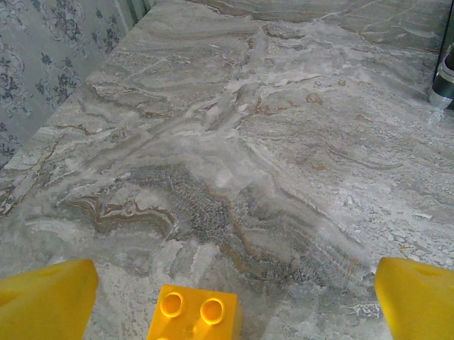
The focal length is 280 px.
**Question:** Is the yellow brick located at (195, 314) sitting left or right of the fingertips?
**Answer:** Left

**Question:** Should the arm shift up or down, in the image from its camera, to be aimed at the yellow brick located at (195, 314)?
**Answer:** Down

**Question:** distance from camera to the yellow brick located at (195, 314), in cm?
**Answer:** Roughly 10.7 centimetres

